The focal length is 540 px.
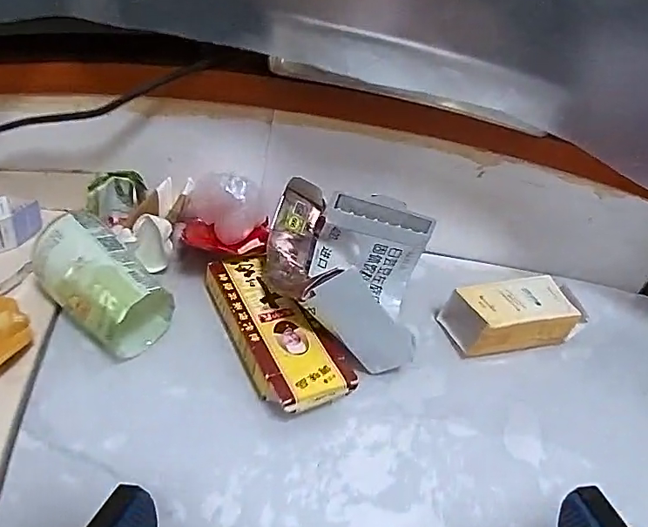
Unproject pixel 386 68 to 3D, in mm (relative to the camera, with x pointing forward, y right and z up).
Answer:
(352, 41, 136)

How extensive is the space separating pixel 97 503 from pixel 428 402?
0.238 m

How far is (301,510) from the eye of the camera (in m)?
0.293

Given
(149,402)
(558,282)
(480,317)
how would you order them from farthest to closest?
(558,282) → (480,317) → (149,402)

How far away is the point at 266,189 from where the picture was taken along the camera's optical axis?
18.57 inches

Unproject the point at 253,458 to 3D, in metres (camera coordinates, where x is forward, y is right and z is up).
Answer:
(0.315, -0.045, -0.120)

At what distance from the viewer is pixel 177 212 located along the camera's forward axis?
42.2 centimetres

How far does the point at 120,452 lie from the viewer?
0.300 metres

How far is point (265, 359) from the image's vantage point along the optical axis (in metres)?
0.344

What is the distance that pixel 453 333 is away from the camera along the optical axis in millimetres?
425

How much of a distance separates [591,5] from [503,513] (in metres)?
0.356

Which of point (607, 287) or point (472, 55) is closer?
point (472, 55)

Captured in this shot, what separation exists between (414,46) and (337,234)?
0.505ft

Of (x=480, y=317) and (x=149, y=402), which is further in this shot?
(x=480, y=317)

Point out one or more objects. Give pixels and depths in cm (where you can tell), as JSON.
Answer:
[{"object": "red-and-yellow carton", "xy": [280, 336], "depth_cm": 36.0}, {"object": "grey pouch", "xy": [376, 266]}, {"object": "green cup", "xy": [102, 298], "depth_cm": 32.6}]

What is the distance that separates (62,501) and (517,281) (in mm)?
387

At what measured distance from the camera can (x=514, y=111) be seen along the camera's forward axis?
36.3 cm

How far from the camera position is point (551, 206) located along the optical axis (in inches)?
19.18
